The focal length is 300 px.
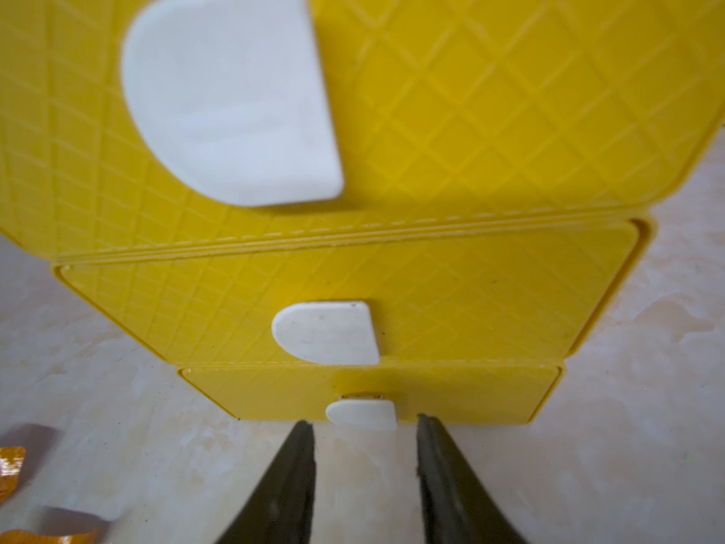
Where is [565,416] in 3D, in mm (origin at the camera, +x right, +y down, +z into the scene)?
(122, 81, 185)

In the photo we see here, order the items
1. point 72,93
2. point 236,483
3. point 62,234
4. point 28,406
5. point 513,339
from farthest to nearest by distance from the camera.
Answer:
point 28,406
point 236,483
point 513,339
point 62,234
point 72,93

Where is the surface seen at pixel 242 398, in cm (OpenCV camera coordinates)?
(-6.9, 6.8, 17.9)

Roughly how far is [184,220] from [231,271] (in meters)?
0.020

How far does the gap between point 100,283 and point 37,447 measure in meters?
0.226

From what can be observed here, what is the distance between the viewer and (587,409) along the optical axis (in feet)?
0.606

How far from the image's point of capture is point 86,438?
0.750 feet

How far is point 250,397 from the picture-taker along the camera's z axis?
0.578 feet

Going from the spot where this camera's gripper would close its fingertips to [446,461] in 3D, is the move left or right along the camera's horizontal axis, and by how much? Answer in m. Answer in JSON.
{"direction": "right", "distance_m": 0.019}

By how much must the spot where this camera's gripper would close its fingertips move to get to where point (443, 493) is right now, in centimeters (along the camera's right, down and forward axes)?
(1.8, 0.2, -2.2)

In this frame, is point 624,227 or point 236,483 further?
point 236,483

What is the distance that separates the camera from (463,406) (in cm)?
16.5

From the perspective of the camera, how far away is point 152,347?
0.140 m

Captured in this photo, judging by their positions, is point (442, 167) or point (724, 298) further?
point (724, 298)

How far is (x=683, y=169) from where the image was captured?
0.205 ft

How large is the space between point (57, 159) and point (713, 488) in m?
0.291

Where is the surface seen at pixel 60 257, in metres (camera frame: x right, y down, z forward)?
(-0.096, -0.004, 0.098)

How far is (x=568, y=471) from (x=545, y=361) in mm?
89

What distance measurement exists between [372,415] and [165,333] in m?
0.105

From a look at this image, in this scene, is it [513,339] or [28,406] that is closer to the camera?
[513,339]

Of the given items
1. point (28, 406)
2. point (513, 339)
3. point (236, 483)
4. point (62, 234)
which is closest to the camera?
point (62, 234)

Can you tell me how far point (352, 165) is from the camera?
6.6cm

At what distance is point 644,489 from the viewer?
0.158 metres

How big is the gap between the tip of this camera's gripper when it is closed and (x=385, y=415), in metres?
0.072

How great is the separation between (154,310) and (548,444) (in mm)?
211

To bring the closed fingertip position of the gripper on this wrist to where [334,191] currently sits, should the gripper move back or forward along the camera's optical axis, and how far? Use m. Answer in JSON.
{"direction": "back", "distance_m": 0.037}

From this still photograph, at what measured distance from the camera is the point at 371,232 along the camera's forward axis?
0.262ft
